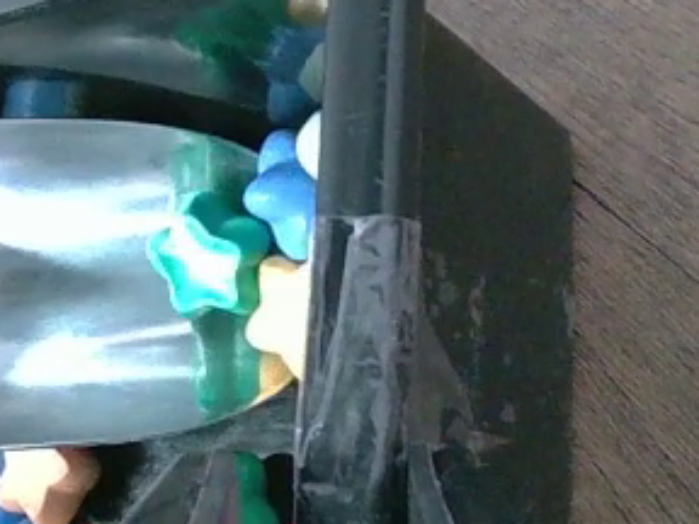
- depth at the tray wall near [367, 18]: 9.5 cm
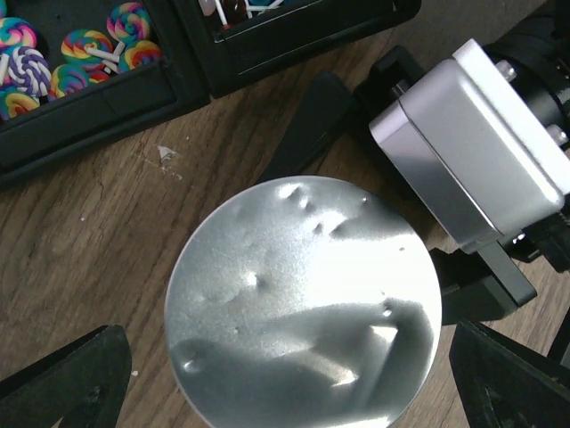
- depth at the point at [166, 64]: 15.8 cm
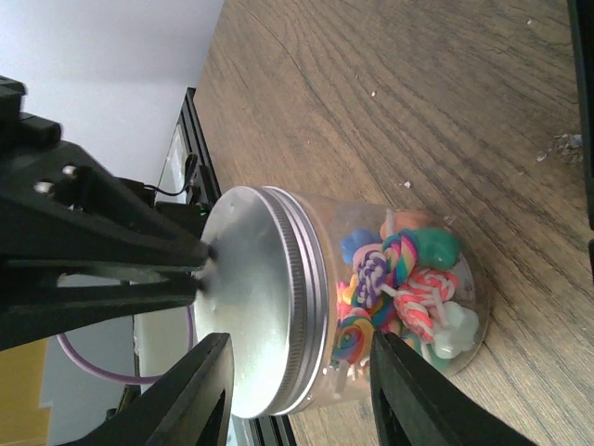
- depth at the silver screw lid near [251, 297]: 12.2 cm
